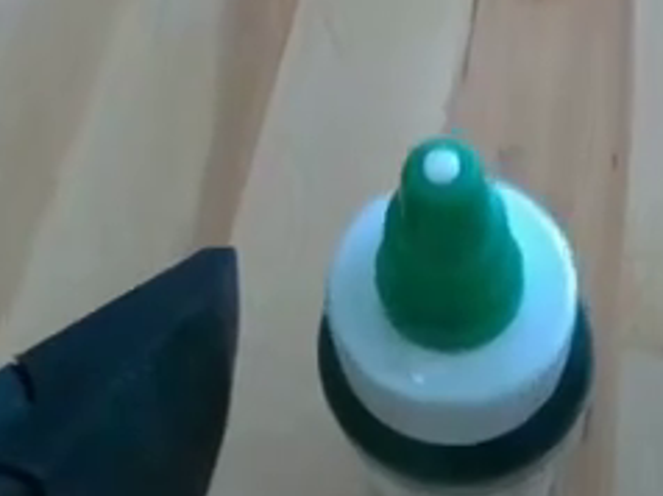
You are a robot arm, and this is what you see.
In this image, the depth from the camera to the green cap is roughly 8 centimeters.
